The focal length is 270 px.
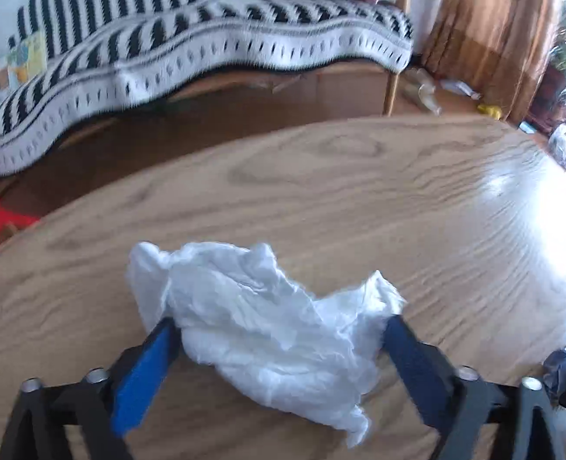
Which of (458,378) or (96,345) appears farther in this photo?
(96,345)

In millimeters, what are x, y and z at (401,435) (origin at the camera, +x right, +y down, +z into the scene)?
(54, 91, 85)

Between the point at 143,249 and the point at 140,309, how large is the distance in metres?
0.027

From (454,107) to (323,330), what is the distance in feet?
5.619

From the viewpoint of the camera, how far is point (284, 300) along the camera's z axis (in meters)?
0.090

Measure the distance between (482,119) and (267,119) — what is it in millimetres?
923

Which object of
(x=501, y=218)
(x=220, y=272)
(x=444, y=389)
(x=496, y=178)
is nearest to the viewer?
(x=444, y=389)

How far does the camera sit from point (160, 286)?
0.317 ft

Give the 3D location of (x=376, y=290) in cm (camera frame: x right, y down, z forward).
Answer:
(4.0, 2.6, 10.8)

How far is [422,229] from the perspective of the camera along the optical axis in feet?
0.492

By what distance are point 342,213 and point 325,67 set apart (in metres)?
0.719

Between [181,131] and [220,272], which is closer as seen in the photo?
[220,272]

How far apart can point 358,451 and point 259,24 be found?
0.771m

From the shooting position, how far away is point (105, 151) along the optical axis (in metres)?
0.934

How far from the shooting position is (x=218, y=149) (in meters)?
0.190

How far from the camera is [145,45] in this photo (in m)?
0.476

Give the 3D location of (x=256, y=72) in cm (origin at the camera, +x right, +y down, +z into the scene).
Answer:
(-6.9, -42.4, 62.9)

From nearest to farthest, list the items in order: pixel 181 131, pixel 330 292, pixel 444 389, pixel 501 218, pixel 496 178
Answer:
1. pixel 444 389
2. pixel 330 292
3. pixel 501 218
4. pixel 496 178
5. pixel 181 131

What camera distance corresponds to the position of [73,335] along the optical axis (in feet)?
0.353

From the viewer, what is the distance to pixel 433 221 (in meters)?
0.154

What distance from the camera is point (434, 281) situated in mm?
130

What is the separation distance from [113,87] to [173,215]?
59.5 cm

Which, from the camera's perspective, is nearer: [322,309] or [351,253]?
[322,309]
